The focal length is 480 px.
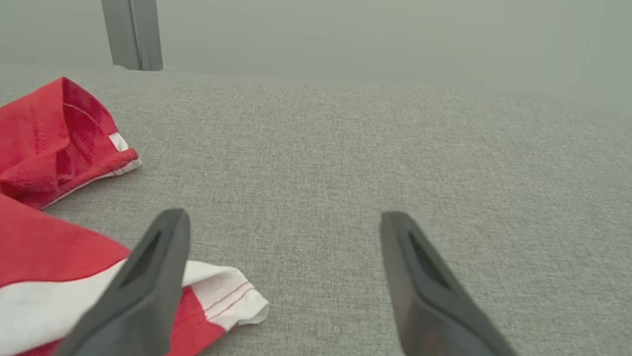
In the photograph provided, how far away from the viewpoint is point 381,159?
310 millimetres

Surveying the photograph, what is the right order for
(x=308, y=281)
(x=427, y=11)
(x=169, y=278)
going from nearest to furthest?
(x=169, y=278) → (x=308, y=281) → (x=427, y=11)

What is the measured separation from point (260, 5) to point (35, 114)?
0.469 m

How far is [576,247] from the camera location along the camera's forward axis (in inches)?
10.46

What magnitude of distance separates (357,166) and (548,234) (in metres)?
0.110

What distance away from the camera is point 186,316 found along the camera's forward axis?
0.615ft

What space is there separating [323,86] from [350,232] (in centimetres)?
19.3

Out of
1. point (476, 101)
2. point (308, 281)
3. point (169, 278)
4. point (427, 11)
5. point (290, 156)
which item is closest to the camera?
point (169, 278)

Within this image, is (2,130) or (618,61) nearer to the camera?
(2,130)

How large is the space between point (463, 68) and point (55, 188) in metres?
0.624

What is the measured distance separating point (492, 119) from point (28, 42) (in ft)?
2.101

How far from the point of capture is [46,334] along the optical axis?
0.163 metres

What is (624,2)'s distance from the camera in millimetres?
681

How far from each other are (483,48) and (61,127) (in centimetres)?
61.6

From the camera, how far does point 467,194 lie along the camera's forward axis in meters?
0.291

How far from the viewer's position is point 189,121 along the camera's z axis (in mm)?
327

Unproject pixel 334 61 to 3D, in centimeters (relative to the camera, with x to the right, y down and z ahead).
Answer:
(2.6, -16.9, 70.9)

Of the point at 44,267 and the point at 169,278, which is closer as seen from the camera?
the point at 169,278

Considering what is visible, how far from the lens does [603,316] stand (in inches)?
9.04

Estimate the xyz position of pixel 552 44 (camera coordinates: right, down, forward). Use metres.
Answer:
(0.329, -0.187, 0.712)

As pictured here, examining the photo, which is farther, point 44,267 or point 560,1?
point 560,1

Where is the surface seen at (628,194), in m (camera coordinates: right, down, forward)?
(0.192, 0.010, 0.316)

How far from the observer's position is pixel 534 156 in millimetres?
339
